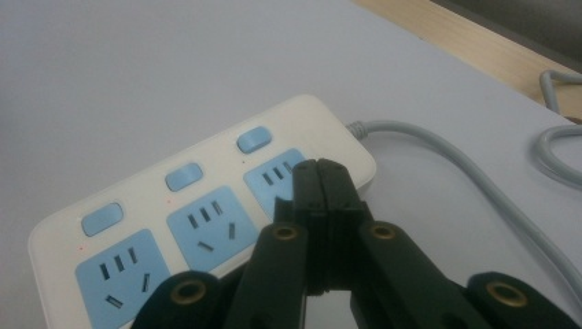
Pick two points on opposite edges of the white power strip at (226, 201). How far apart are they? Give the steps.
Physical span ≈ 16.6 cm
Edges: (39, 295), (352, 139)
Span in pixels = √((352 − 39)² + (295 − 139)²) = 350 px
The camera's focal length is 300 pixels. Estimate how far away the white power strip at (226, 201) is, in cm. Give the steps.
Depth = focal length × physical span / span in pixels = 300 × 16.6 / 350 = 14.2 cm
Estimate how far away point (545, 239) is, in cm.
17.2
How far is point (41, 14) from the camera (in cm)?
25.8
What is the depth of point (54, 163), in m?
0.189
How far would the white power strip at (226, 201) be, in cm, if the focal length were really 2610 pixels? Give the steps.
Depth = focal length × physical span / span in pixels = 2610 × 16.6 / 350 = 123.8 cm
